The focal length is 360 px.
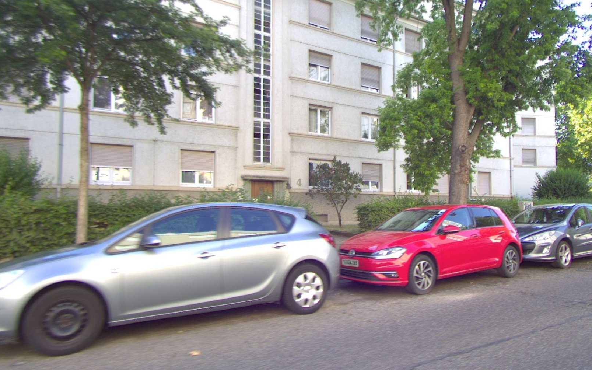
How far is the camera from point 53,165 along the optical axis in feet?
49.5

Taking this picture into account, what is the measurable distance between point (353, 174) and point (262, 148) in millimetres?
5161

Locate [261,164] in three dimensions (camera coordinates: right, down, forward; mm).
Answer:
(-1814, -1072, 19474)

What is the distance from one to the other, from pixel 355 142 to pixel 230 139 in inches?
302

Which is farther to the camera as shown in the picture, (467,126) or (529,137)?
(529,137)

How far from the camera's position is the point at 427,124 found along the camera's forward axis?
44.8 ft

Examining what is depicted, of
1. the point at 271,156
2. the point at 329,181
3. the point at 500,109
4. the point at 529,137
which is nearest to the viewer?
the point at 500,109

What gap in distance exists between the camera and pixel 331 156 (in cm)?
2105

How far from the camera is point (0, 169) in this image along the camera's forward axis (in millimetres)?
10479

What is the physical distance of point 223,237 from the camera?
4494 millimetres

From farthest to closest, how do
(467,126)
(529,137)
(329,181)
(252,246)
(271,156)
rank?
(529,137), (271,156), (329,181), (467,126), (252,246)

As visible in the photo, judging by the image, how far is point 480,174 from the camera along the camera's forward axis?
1086 inches

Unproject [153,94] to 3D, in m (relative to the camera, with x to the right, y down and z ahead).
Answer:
(-3.71, -2.28, 9.79)

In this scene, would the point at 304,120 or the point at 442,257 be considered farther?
the point at 304,120

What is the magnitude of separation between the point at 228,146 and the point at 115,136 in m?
4.90

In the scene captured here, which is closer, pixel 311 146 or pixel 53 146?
pixel 53 146

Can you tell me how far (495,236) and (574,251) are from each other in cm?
337

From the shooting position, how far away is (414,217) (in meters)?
7.87

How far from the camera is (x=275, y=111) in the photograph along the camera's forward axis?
781 inches

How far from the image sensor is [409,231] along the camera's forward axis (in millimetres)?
6097

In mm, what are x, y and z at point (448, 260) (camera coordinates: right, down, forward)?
(2637, 1252, 6107)

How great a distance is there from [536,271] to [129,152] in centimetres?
1570

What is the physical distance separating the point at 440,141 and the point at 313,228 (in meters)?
12.8
